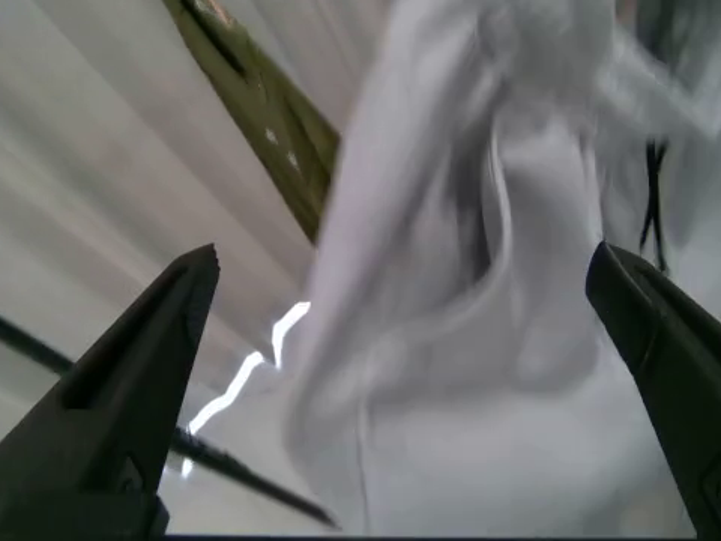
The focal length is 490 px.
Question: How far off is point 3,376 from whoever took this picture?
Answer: 1.12 m

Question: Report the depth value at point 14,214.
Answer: 1.05 m

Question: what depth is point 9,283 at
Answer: 1.08 m

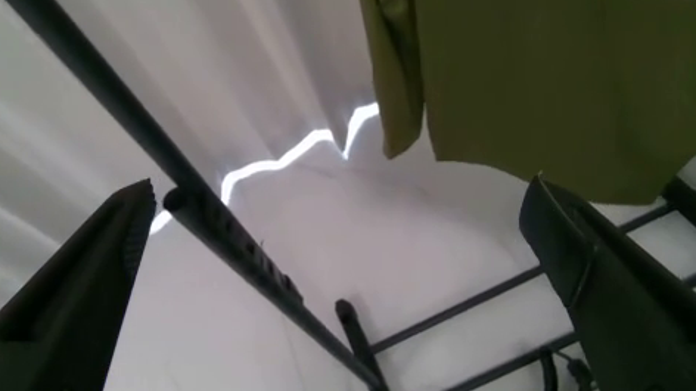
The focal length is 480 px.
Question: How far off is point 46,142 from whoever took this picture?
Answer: 1.06 m

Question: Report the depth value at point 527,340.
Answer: 0.98 m

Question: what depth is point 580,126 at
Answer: 0.52 m

